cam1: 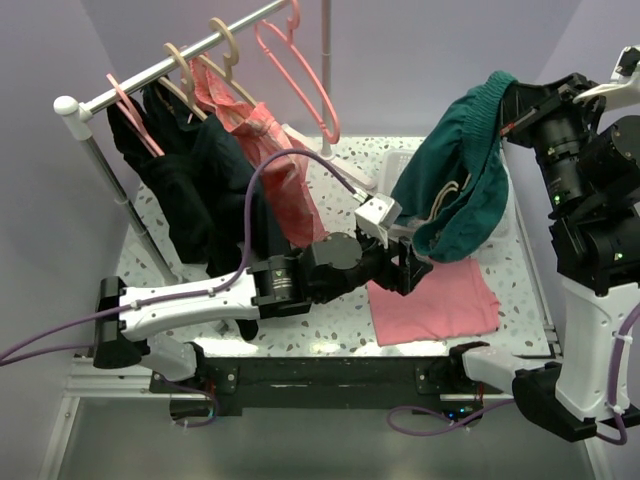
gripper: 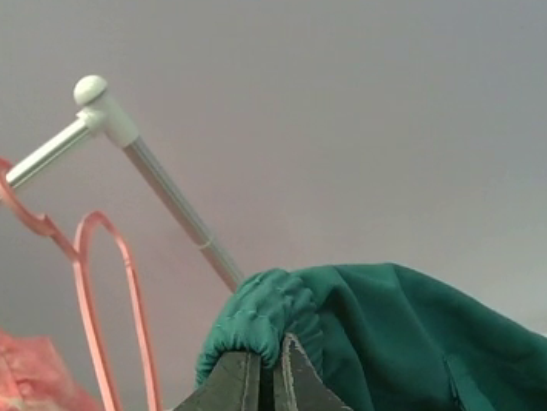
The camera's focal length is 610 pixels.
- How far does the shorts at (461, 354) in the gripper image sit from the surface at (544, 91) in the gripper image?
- 51.4cm
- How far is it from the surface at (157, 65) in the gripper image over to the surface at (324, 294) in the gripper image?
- 56.7cm
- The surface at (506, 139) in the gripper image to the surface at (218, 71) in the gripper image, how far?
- 32.1cm
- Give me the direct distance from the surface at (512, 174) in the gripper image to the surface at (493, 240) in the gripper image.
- 9.6cm
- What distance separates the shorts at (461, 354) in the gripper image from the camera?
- 19.1cm
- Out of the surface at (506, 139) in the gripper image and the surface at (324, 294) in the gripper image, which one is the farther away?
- the surface at (506, 139) in the gripper image
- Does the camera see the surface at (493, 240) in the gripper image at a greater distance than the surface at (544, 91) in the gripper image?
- yes
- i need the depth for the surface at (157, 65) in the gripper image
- 68.2cm
